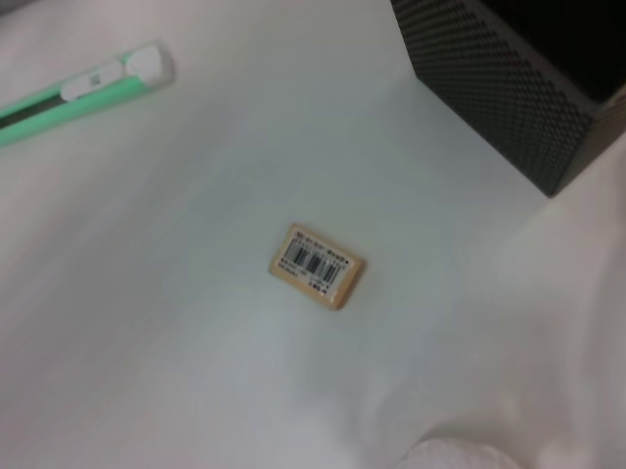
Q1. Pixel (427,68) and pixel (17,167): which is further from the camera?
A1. Pixel (17,167)

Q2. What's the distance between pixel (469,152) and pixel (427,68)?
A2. 3.7cm

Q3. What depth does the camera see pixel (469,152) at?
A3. 22.3cm

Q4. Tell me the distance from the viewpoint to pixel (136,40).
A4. 26.9cm

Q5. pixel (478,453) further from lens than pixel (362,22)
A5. No

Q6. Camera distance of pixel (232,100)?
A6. 25.2cm

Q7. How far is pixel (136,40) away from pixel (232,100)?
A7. 5.7cm

